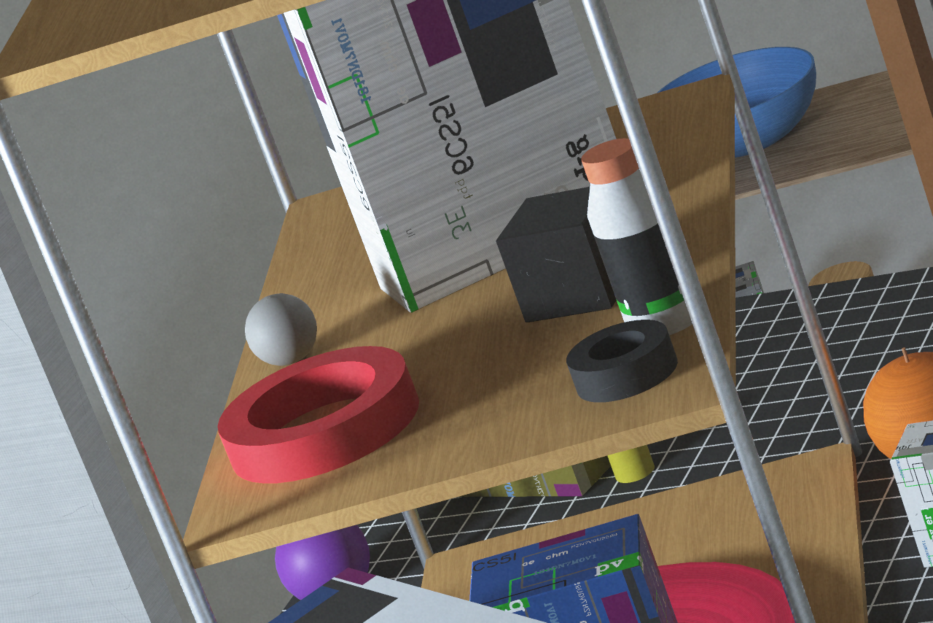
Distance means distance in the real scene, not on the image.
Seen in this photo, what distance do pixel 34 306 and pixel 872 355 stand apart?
1.26m

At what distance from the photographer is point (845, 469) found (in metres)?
2.29

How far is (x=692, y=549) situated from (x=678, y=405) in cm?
49.3

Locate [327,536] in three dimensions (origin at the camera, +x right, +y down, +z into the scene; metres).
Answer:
(-0.097, 0.156, 2.360)

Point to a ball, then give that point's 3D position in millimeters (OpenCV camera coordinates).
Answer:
(280, 329), at (-109, 10, 1992)

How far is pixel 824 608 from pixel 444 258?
0.34 meters

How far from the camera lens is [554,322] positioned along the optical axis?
1.94 meters

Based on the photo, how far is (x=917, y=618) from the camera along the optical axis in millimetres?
2099

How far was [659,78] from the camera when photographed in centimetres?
514.6

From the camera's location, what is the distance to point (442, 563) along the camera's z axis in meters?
2.37

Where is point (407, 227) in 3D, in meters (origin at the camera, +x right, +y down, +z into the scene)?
(-0.035, -0.050, 2.012)

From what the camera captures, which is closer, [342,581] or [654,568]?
[342,581]

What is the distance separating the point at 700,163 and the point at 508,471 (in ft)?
1.22

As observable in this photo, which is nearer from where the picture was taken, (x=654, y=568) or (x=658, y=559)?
(x=654, y=568)

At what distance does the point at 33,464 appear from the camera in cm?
354.9

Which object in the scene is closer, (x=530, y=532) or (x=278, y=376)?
(x=278, y=376)

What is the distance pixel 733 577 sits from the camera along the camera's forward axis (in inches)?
85.40

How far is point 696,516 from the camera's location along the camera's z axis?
2302 millimetres
